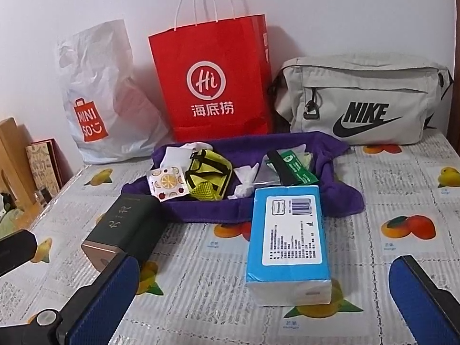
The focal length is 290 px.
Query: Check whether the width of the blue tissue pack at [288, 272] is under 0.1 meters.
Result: yes
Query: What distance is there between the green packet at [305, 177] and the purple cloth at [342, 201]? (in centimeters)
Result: It comes to 6.9 centimeters.
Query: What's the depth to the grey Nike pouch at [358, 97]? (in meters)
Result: It's 0.545 meters away.
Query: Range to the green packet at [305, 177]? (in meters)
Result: 0.452 meters or so.
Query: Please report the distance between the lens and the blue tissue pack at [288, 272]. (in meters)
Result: Estimated at 0.290 meters.
